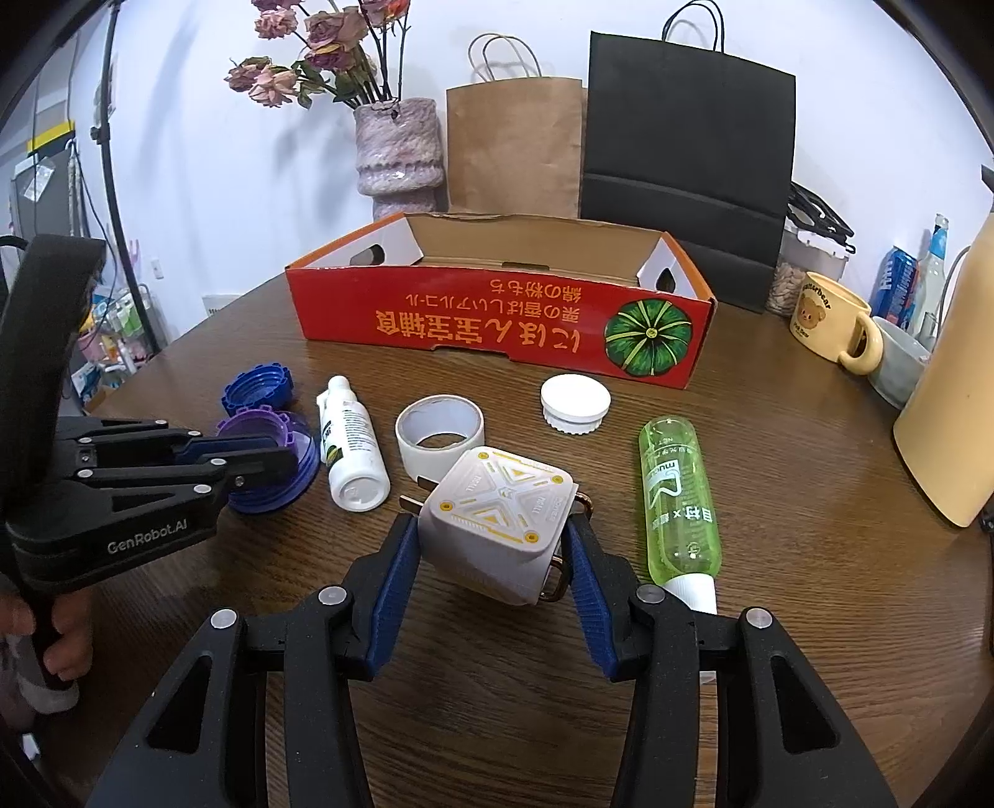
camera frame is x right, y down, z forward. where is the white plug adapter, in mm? 0, 29, 108
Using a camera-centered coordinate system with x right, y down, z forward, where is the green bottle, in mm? 74, 40, 132
